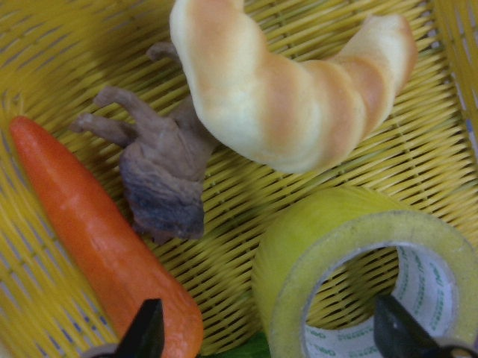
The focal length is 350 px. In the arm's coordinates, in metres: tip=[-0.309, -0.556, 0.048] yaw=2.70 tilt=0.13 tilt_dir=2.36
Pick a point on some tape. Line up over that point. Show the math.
Tape: pixel (337, 224)
Going straight down, the gripper lands at: (261, 291)
Gap right in the picture ≈ 0.033 m
Gap up in the picture ≈ 0.037 m
Picture right, in the arm's axes = (cos(yaw), sin(yaw)) = (cos(2.70), sin(2.70)) = (-0.904, 0.427)
Picture up, in the arm's axes = (-sin(yaw), cos(yaw)) = (-0.427, -0.904)
Move = gap right × picture right + gap up × picture up = 0.033 × (-0.904, 0.427) + 0.037 × (-0.427, -0.904) = (-0.046, -0.019) m
Goal = tip + move = (-0.309, -0.556) + (-0.046, -0.019) = (-0.355, -0.575) m
Length of the move = √((-0.046)² + (-0.019)²) = 0.050 m
Lined up to begin with (within 0.02 m)? 0.050 ≥ 0.02, so no
